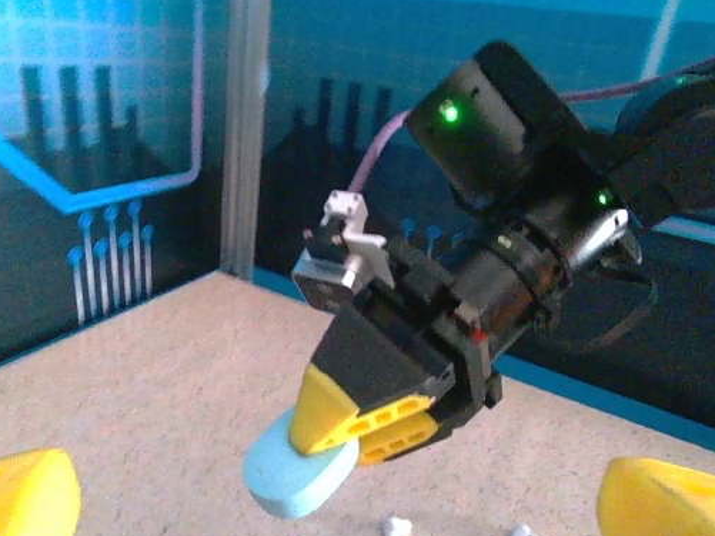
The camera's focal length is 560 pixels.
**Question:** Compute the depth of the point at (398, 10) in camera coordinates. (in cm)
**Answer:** 68 centimeters

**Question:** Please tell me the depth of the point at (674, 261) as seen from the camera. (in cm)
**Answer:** 62 centimeters

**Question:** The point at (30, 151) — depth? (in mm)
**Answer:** 555 millimeters

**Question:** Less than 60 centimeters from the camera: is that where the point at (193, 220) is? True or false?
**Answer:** false

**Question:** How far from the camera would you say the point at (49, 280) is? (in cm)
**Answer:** 61 centimeters

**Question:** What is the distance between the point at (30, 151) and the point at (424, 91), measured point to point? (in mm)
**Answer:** 452 millimeters

